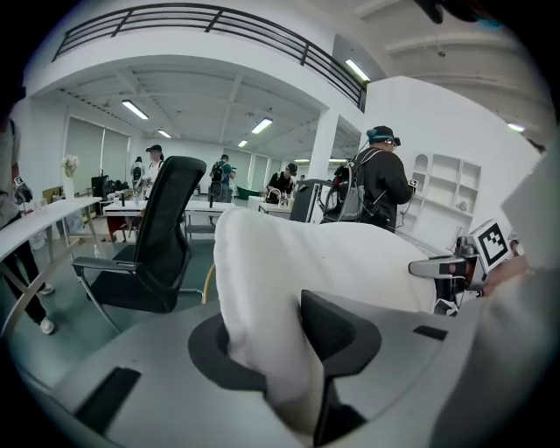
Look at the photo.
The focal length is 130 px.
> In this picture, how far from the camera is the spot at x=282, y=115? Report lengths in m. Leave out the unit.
2.64
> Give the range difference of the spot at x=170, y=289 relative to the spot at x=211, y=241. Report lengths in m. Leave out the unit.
-1.38
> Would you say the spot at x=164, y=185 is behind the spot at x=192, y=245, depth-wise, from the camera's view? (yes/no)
no
